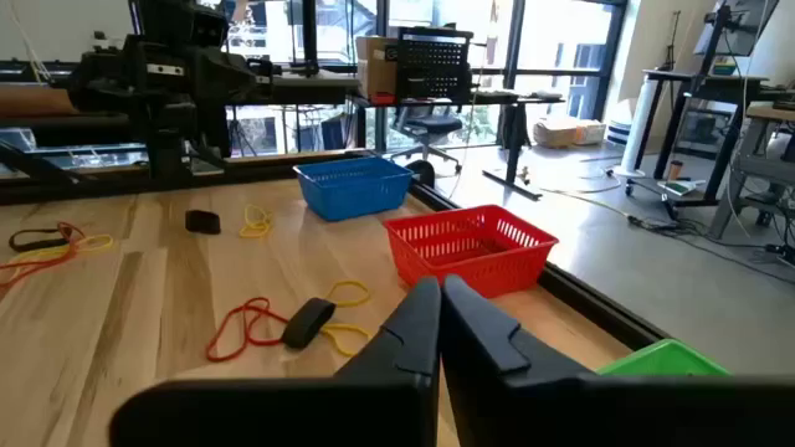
**Question:** Would tapping the green basket located at (x=668, y=358) from the right move it closer to the middle of the image?
**Answer:** yes

**Question:** Which way should I slide the picture under the crop box to centre the green basket located at (x=668, y=358), left or right?
**Answer:** left

